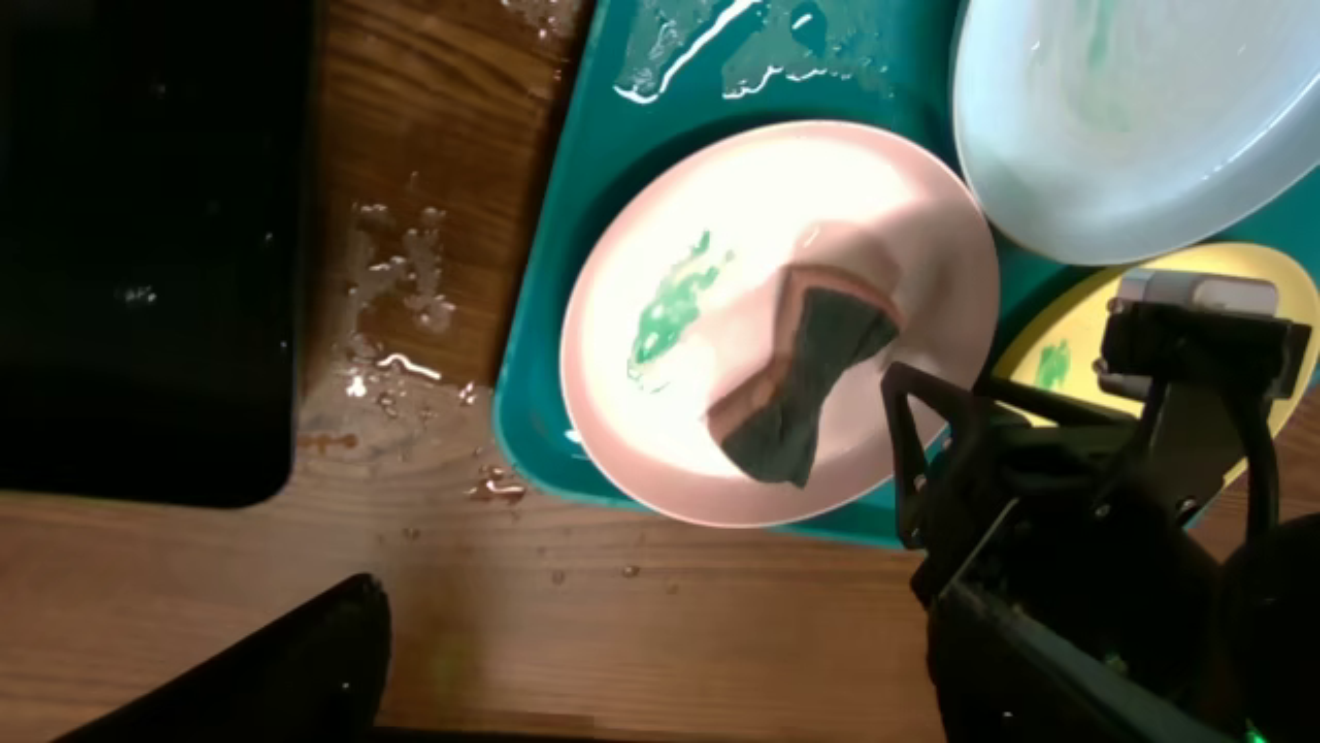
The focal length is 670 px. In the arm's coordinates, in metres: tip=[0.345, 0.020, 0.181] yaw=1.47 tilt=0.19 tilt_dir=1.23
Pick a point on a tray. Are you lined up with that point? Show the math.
Tray: at (704, 71)
Going straight down, the gripper lands at: (570, 230)
Offset right in the image ≈ 0.050 m
Offset up in the image ≈ 0.056 m
Image right, in the arm's axes = (cos(yaw), sin(yaw)) = (cos(1.47), sin(1.47)) = (0.101, 0.995)
Image up, in the arm's axes = (-sin(yaw), cos(yaw)) = (-0.995, 0.101)
Move = offset right × image right + offset up × image up = 0.050 × (0.101, 0.995) + 0.056 × (-0.995, 0.101) = (-0.051, 0.055) m
Goal = tip + move = (0.345, 0.020) + (-0.051, 0.055) = (0.294, 0.075) m
Length of the move = √((-0.051)² + 0.055²) = 0.075 m
Lined up (within 0.02 m)? 0.075 ≥ 0.02, so no
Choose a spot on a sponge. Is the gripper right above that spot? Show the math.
Sponge: at (836, 318)
Going straight down, the gripper lands at: (570, 230)
Offset right in the image ≈ 0.102 m
Offset up in the image ≈ -0.032 m
Image right, in the arm's axes = (cos(yaw), sin(yaw)) = (cos(1.47), sin(1.47)) = (0.101, 0.995)
Image up, in the arm's axes = (-sin(yaw), cos(yaw)) = (-0.995, 0.101)
Move = offset right × image right + offset up × image up = 0.102 × (0.101, 0.995) + (-0.032) × (-0.995, 0.101) = (0.042, 0.098) m
Goal = tip + move = (0.345, 0.020) + (0.042, 0.098) = (0.387, 0.118) m
Length of the move = √(0.042² + 0.098²) = 0.107 m
Lined up (within 0.02 m)? 0.107 ≥ 0.02, so no
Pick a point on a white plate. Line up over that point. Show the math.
White plate: at (1139, 102)
Going straight down, the gripper lands at: (570, 230)
Offset right in the image ≈ 0.227 m
Offset up in the image ≈ 0.046 m
Image right, in the arm's axes = (cos(yaw), sin(yaw)) = (cos(1.47), sin(1.47)) = (0.101, 0.995)
Image up, in the arm's axes = (-sin(yaw), cos(yaw)) = (-0.995, 0.101)
Move = offset right × image right + offset up × image up = 0.227 × (0.101, 0.995) + 0.046 × (-0.995, 0.101) = (-0.023, 0.231) m
Goal = tip + move = (0.345, 0.020) + (-0.023, 0.231) = (0.322, 0.251) m
Length of the move = √((-0.023)² + 0.231²) = 0.232 m
Lined up to begin with (within 0.02 m)? 0.232 ≥ 0.02, so no
